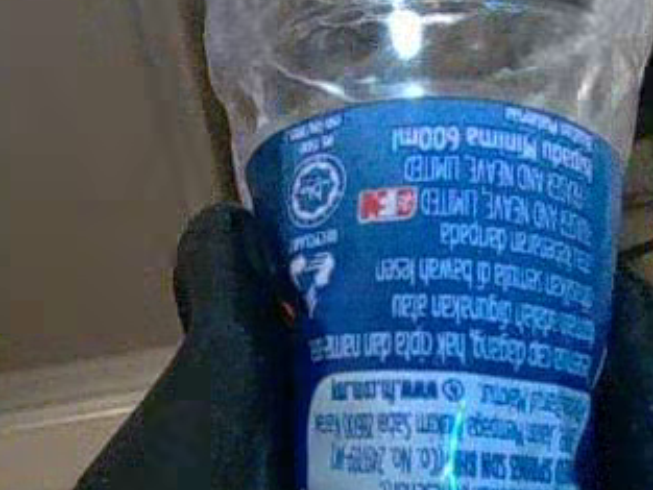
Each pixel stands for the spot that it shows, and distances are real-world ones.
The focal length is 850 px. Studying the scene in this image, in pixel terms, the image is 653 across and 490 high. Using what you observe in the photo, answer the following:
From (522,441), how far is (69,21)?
2.432 feet

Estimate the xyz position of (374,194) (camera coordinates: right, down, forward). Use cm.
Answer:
(0.4, -0.4, 7.2)

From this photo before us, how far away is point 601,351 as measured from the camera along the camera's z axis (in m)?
0.08

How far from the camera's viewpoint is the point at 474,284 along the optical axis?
69mm

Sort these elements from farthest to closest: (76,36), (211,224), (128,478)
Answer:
(76,36), (211,224), (128,478)

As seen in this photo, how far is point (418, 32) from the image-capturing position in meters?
0.08

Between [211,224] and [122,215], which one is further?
[122,215]

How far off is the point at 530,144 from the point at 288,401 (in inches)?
1.22

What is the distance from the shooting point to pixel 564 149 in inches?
2.96

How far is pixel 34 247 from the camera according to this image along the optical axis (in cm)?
89.2

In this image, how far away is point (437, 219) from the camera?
7.0cm

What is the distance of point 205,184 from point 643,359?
783mm

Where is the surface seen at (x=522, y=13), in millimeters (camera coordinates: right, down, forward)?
(19, -22, 80)

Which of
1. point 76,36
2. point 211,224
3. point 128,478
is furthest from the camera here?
point 76,36

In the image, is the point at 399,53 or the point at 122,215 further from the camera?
the point at 122,215

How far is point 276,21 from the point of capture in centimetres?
8.8

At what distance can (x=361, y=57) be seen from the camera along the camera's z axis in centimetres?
8.0

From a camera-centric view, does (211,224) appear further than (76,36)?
No

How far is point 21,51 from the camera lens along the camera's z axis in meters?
0.75

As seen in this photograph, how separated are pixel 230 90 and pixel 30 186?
31.60 inches

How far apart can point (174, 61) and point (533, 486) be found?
0.73 metres

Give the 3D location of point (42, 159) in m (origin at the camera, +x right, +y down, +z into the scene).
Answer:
(-0.274, -0.083, 0.828)

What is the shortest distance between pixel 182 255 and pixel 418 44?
31 millimetres
